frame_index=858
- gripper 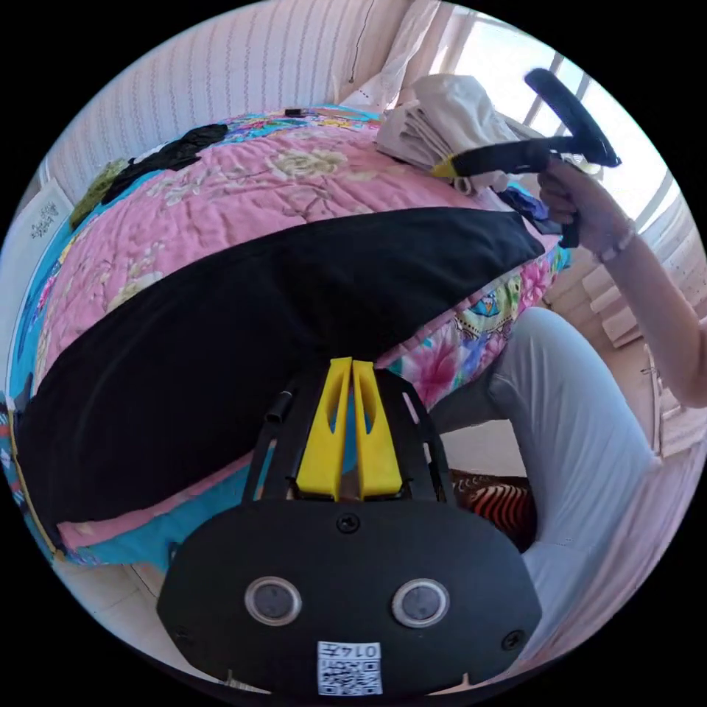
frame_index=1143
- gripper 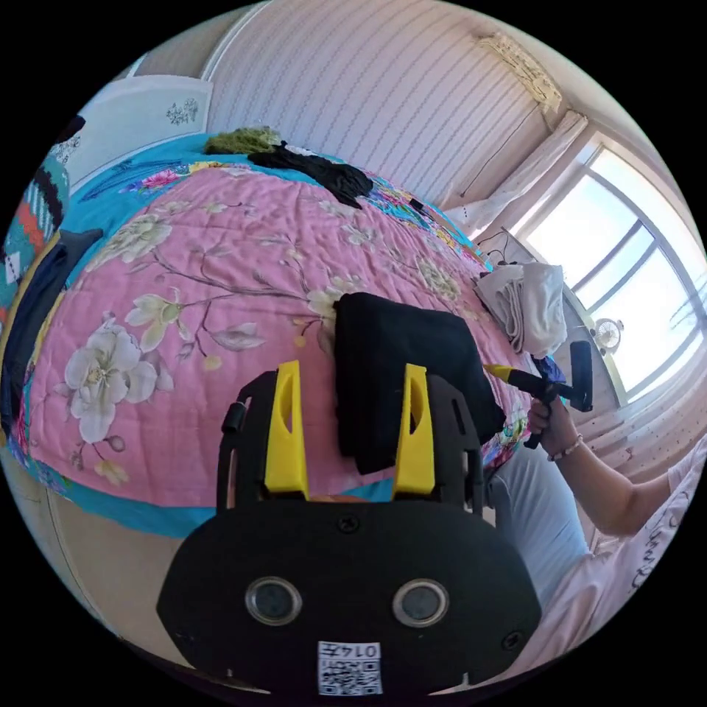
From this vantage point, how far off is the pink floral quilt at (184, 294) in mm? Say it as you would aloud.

one hundred eighty-three millimetres

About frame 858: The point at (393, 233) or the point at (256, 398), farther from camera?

the point at (393, 233)

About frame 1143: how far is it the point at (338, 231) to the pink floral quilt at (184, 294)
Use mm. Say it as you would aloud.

three hundred sixty-four millimetres

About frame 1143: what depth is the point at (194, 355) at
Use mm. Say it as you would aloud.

one hundred sixty-seven millimetres

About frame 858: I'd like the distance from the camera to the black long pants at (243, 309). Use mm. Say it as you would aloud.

one hundred fifty-five millimetres

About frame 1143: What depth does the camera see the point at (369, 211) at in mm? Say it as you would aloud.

six hundred millimetres

